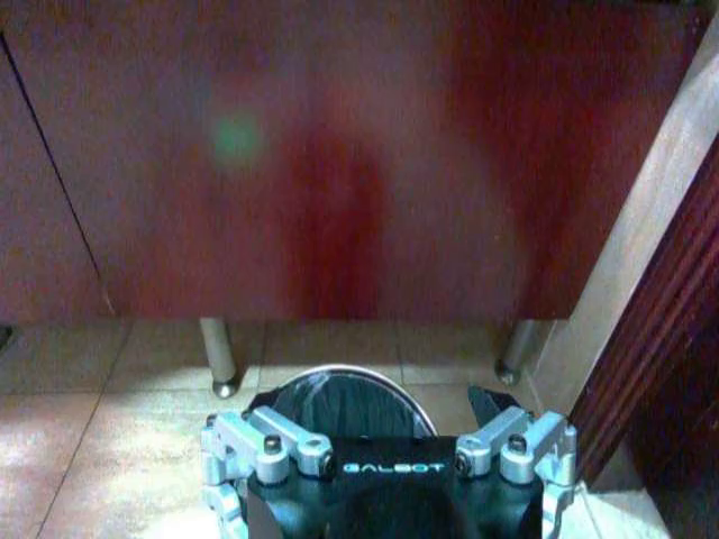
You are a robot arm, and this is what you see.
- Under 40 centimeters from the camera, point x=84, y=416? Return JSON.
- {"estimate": false}
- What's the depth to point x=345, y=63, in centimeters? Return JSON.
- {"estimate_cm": 41.2}
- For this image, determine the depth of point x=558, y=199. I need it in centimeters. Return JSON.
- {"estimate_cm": 51.8}
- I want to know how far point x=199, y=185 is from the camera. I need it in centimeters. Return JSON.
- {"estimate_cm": 46.9}
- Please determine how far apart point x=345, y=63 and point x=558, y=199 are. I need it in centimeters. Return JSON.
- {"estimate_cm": 33.2}
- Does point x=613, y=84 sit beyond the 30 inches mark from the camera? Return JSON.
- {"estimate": false}
